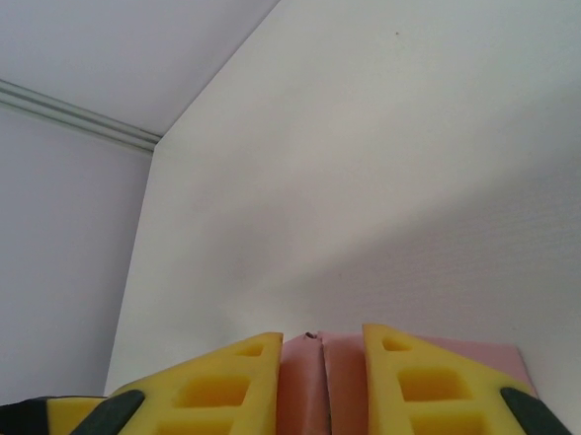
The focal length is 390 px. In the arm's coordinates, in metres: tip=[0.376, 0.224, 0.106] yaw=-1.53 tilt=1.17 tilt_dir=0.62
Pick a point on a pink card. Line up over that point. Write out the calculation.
Pink card: at (321, 386)
Spot straight below the gripper: (515, 351)
Error right in the picture ~ 0.012 m (measured in the arm's xy plane; from this camera angle, the point appears left of the landing spot)
Error up in the picture ~ -0.008 m
Picture right, in the arm's axes = (cos(yaw), sin(yaw)) = (cos(-1.53), sin(-1.53)) = (0.041, -0.999)
Picture up, in the arm's axes = (-sin(yaw), cos(yaw)) = (0.999, 0.041)
Move = error right * picture right + error up * picture up = 0.012 * (0.041, -0.999) + (-0.008) * (0.999, 0.041) = (-0.008, -0.012) m
New position = tip + move = (0.376, 0.224) + (-0.008, -0.012) = (0.368, 0.212) m
Distance to move = sqrt((-0.008)**2 + (-0.012)**2) = 0.014 m
Lined up before moving (within 0.02 m)? 0.014 < 0.02, so yes
